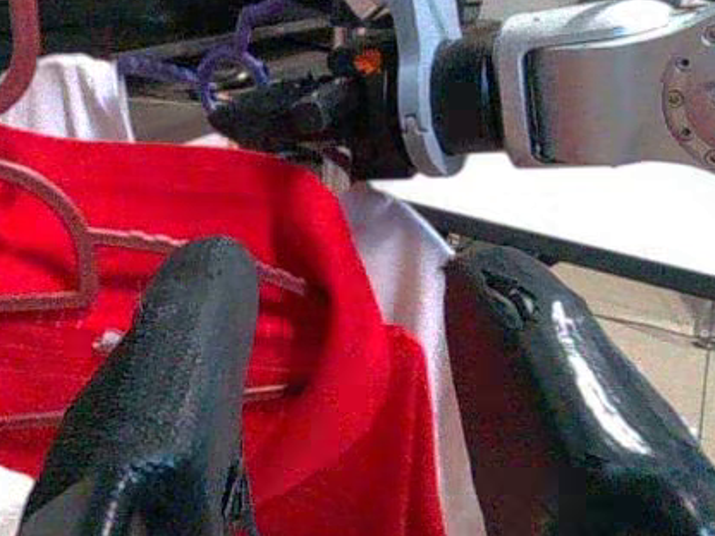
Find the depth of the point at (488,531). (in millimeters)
About 83 mm from the camera.

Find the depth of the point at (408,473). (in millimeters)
About 300 mm from the camera.

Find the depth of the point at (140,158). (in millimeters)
About 255 mm from the camera.

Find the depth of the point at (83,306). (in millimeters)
About 235 mm from the camera.

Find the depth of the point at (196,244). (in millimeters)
About 91 mm from the camera.

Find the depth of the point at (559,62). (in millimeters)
About 240 mm from the camera.

